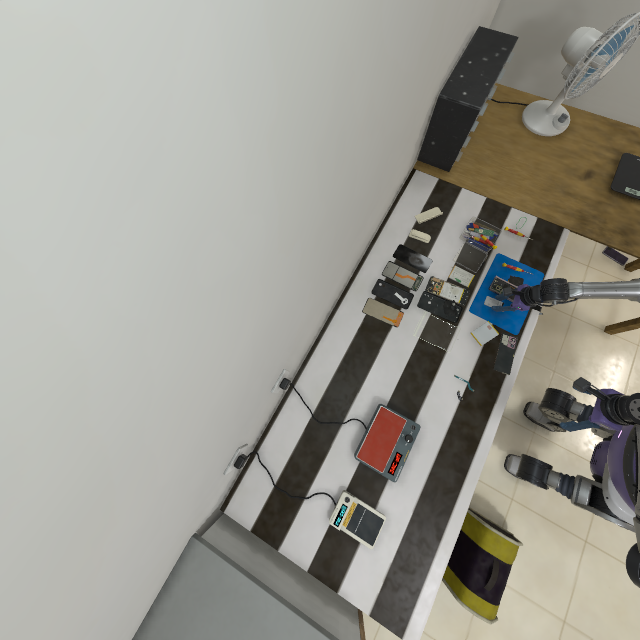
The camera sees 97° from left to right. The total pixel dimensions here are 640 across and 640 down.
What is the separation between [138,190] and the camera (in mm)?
202

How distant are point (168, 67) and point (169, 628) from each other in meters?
1.235

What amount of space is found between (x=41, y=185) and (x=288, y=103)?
252mm

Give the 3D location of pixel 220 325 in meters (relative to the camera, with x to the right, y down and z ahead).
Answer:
(-0.142, 0.008, 0.402)

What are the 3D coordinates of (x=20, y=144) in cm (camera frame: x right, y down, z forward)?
(-14.7, -8.6, 13.8)

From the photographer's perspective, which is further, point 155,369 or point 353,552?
point 353,552

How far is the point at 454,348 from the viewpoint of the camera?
1089 mm

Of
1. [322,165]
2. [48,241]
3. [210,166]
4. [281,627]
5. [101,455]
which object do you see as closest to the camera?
[48,241]

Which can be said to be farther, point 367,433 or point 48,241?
point 367,433

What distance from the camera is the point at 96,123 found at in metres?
0.161

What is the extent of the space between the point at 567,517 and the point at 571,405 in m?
0.730

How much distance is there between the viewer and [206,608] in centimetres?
79.5

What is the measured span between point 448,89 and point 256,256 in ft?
3.764

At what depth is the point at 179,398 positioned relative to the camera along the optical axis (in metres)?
0.394

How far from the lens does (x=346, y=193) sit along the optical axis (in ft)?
2.091

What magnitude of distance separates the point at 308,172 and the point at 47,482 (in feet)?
1.525

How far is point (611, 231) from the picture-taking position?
1177 mm

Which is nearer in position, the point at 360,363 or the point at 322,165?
the point at 322,165

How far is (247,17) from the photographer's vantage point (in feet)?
0.705

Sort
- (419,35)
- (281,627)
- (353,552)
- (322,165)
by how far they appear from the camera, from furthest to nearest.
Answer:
(353,552) → (281,627) → (419,35) → (322,165)

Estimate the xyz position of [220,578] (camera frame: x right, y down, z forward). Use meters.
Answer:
(-0.287, 0.746, 0.812)

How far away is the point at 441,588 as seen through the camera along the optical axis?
1.498m

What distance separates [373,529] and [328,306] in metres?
0.783
